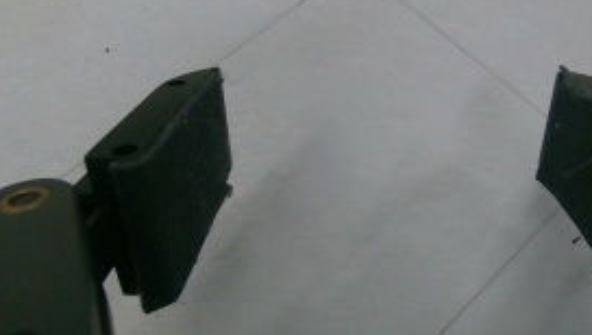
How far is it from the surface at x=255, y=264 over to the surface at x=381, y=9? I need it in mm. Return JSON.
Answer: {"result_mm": 80}
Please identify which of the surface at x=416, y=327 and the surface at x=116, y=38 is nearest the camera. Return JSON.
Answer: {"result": "surface at x=416, y=327"}
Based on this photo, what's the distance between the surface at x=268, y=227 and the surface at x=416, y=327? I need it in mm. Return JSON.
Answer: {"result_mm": 42}
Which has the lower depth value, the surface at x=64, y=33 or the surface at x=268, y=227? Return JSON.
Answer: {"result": "surface at x=268, y=227"}
